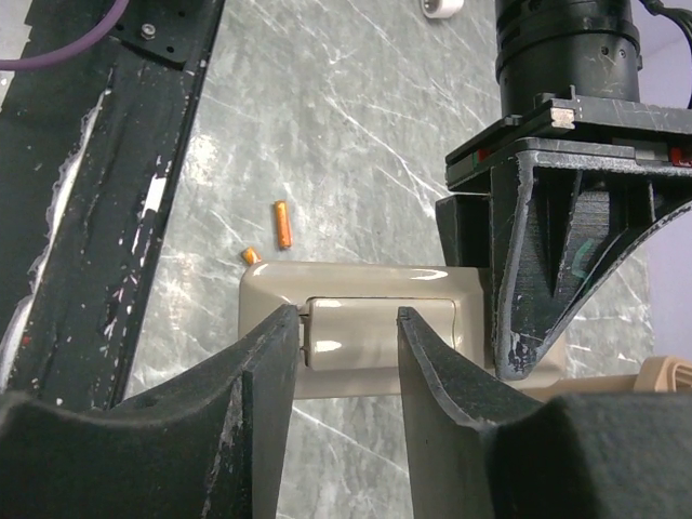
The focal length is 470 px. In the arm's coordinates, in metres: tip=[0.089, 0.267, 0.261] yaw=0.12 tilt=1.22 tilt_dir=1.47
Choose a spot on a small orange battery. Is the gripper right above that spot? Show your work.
Small orange battery: at (283, 226)
Where the gripper would land: (332, 320)
Offset right in the picture ≈ 0.069 m (measured parallel to the ground, though from here the point appears left of the landing spot)
Offset up in the picture ≈ 0.122 m
Picture right, in the arm's axes = (cos(yaw), sin(yaw)) = (cos(0.12), sin(0.12)) = (0.993, 0.120)
Picture up, in the arm's axes = (-sin(yaw), cos(yaw)) = (-0.120, 0.993)
Move = offset right × picture right + offset up × picture up = 0.069 × (0.993, 0.120) + 0.122 × (-0.120, 0.993) = (0.054, 0.129) m
Goal = tip + move = (0.089, 0.267) + (0.054, 0.129) = (0.143, 0.396) m
Distance to move = √(0.054² + 0.129²) = 0.140 m
Lined up (within 0.02 m)? 0.140 ≥ 0.02, so no
